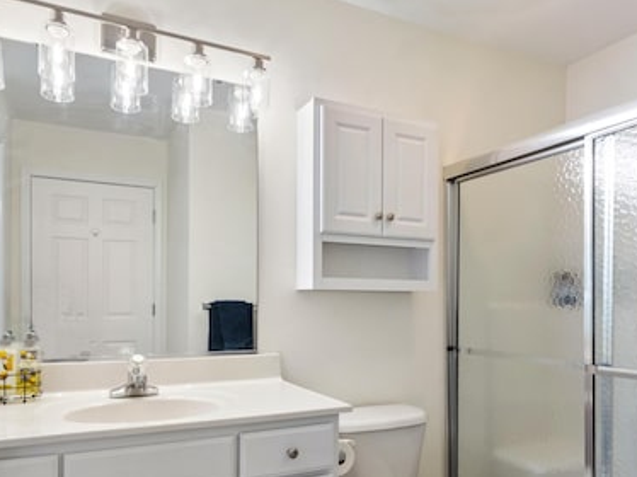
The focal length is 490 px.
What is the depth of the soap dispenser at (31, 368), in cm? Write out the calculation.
Opposite edges: (29, 327), (29, 401)
Actual span ~ 22.1 cm
Apparent span = 401 - 327 = 74 px
Distance from the camera = focal length * actual span / apparent span = 490 * 22.1 / 74 = 146.3 cm
